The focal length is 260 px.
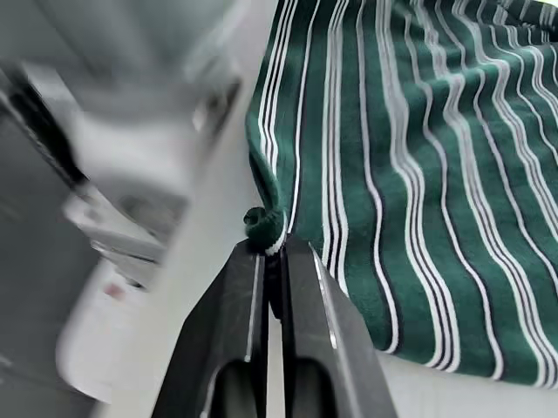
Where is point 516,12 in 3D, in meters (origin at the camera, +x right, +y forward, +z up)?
(0.213, 0.227, 0.189)

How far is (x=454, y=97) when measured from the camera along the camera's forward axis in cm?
17.2

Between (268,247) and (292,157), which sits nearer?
(268,247)

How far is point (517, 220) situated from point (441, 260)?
0.054 meters

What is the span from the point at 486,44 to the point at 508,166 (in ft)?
0.397

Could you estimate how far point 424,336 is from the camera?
0.367 ft

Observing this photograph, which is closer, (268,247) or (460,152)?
(268,247)

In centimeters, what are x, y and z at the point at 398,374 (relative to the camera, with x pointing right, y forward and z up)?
(5.3, 11.8, -6.7)

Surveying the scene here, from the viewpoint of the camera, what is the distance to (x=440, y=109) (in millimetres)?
170

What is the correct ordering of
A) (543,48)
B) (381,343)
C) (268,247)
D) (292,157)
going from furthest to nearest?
(543,48), (292,157), (381,343), (268,247)

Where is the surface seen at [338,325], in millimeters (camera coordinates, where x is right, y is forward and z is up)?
(13, 58, -22)

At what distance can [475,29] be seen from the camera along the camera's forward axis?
0.213 metres

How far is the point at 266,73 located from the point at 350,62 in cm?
6.3

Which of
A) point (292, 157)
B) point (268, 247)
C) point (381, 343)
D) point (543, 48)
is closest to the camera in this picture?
point (268, 247)

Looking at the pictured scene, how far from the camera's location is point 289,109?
17.1 cm

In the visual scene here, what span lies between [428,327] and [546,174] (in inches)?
4.71

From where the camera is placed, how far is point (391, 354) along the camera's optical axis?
11.6cm

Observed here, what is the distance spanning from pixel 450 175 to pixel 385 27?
0.145 metres

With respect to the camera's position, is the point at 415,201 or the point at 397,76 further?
the point at 397,76

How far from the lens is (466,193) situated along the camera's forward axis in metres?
0.144

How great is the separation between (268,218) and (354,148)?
0.101 metres

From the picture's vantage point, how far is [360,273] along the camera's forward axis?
12.3cm

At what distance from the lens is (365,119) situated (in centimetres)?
16.6
